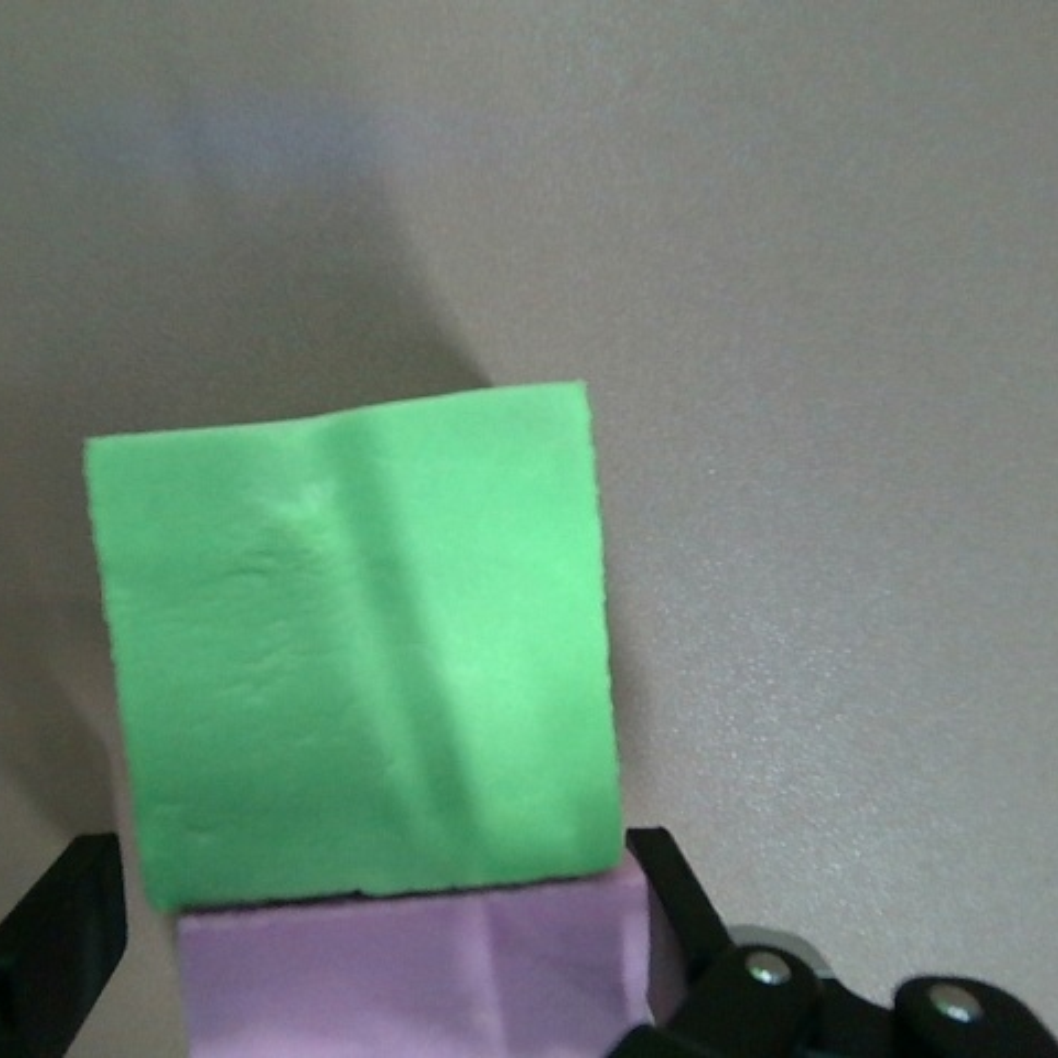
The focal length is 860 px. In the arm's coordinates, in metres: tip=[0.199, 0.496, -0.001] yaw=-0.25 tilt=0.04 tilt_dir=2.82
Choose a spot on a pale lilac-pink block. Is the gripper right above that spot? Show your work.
Pale lilac-pink block: at (532, 970)
Where the gripper would land: (376, 842)
Error right in the image ≈ 0.025 m
Error up in the image ≈ 0.006 m (as if seen from straight overhead; perspective puts the point's pixel below the landing spot)
Image right, in the arm's axes = (cos(yaw), sin(yaw)) = (cos(-0.25), sin(-0.25)) = (0.969, -0.247)
Image up, in the arm's axes = (-sin(yaw), cos(yaw)) = (0.247, 0.969)
Move = error right × image right + error up × image up = 0.025 × (0.969, -0.247) + 0.006 × (0.247, 0.969) = (0.026, 0.000) m
New position = tip + move = (0.199, 0.496) + (0.026, 0.000) = (0.225, 0.496) m
Distance to move = √(0.026² + 0.000²) = 0.026 m
Lined up (within 0.02 m)? 0.026 ≥ 0.02, so no
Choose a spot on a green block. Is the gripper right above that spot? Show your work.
Green block: at (355, 596)
Where the gripper would land: (376, 842)
Error right in the image ≈ 0.004 m
Error up in the image ≈ 0.058 m
Image right, in the arm's axes = (cos(yaw), sin(yaw)) = (cos(-0.25), sin(-0.25)) = (0.969, -0.247)
Image up, in the arm's axes = (-sin(yaw), cos(yaw)) = (0.247, 0.969)
Move = error right × image right + error up × image up = 0.004 × (0.969, -0.247) + 0.058 × (0.247, 0.969) = (0.018, 0.055) m
New position = tip + move = (0.199, 0.496) + (0.018, 0.055) = (0.217, 0.551) m
Distance to move = √(0.018² + 0.055²) = 0.058 m
Lined up (within 0.02 m)? 0.058 ≥ 0.02, so no
